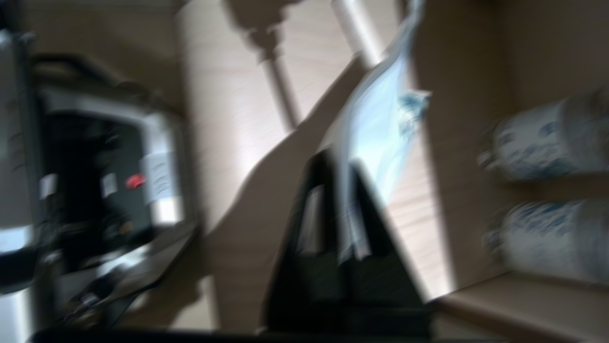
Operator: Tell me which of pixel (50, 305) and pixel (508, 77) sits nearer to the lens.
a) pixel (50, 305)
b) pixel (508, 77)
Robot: a
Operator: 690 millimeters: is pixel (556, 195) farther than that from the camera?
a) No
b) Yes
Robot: a
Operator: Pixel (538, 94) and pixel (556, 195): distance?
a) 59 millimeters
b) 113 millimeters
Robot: b
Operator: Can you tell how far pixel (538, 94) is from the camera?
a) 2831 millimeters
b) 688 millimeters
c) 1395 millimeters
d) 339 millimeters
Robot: d
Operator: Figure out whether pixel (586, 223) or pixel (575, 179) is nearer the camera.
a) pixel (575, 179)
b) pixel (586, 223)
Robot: b
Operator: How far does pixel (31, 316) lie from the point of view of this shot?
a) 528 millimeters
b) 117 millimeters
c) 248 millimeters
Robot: c
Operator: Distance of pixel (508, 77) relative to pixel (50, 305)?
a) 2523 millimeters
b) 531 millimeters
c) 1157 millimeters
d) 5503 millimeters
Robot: b
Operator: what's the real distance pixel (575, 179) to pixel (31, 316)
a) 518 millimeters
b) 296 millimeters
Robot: a
